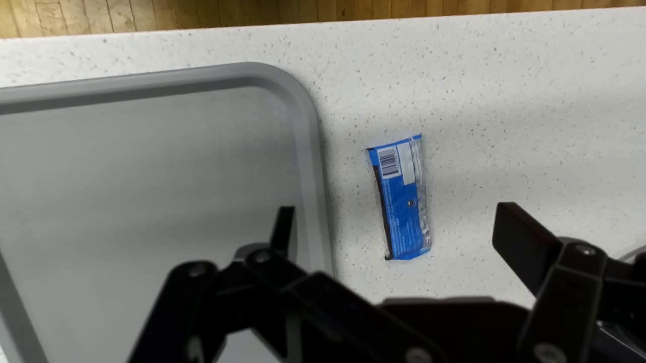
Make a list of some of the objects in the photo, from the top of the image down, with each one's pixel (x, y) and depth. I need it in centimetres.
- blue snack bar package: [398, 170]; 35.5 cm
- gray plastic tray: [108, 185]; 32.0 cm
- round metal object: [262, 256]; 11.1 cm
- round metal object: [199, 268]; 10.6 cm

